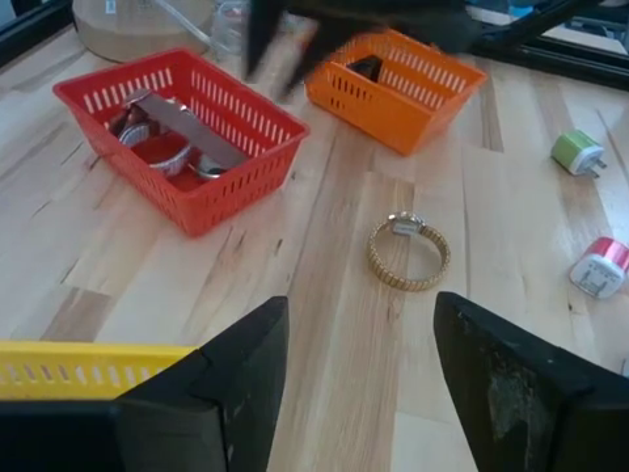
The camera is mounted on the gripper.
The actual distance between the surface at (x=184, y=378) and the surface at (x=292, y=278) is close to 23 centimetres.
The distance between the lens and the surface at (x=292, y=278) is 29 centimetres.
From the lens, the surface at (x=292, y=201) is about 34 centimetres away.
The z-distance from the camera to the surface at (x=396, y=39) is 44 centimetres.
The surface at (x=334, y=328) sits 27 centimetres from the camera.
